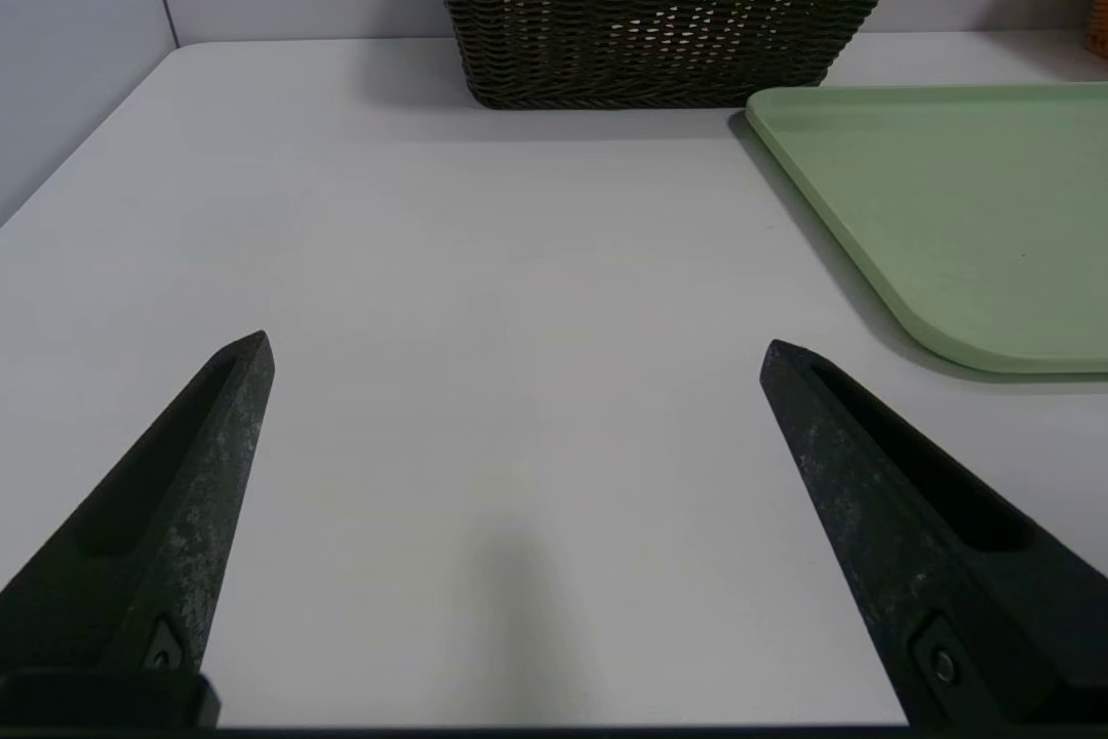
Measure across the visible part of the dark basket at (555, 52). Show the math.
Physical size ~ 24.1 cm
Edges: (461, 54), (837, 54)
Size in the image = 837 - 461 = 376 px
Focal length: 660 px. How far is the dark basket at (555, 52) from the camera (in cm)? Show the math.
Distance from the camera = focal length * physical size / size in the image = 660 * 24.1 / 376 = 42.3 cm
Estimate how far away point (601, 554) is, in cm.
19.8
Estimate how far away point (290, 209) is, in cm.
35.6
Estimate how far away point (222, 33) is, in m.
0.567
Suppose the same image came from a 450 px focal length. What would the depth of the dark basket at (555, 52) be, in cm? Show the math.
Distance from the camera = focal length * physical size / size in the image = 450 * 24.1 / 376 = 28.8 cm
